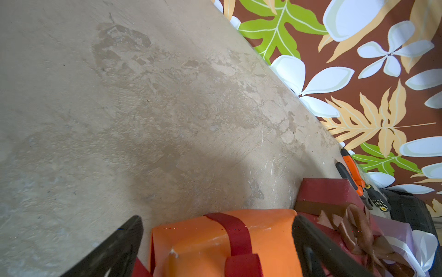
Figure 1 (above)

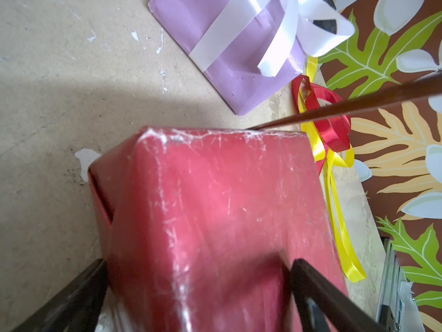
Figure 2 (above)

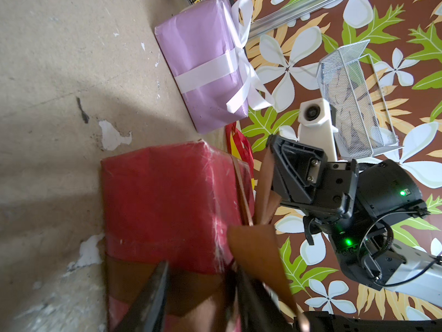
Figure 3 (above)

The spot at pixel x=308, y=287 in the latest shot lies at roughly 68.6 centimetres from the camera.
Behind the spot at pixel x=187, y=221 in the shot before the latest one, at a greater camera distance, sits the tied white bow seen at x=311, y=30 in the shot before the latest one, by 9.9 centimetres.
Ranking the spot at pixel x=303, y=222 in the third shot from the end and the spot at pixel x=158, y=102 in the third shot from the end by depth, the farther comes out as the spot at pixel x=158, y=102 in the third shot from the end.
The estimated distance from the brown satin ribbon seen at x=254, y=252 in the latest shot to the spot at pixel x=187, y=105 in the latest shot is 21.6 centimetres.
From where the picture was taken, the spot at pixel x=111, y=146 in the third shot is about 13.0 centimetres away.
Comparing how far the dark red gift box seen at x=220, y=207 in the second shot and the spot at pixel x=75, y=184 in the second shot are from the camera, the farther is the spot at pixel x=75, y=184 in the second shot.
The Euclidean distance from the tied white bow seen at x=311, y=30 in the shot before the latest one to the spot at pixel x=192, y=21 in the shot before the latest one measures 10.0 centimetres.
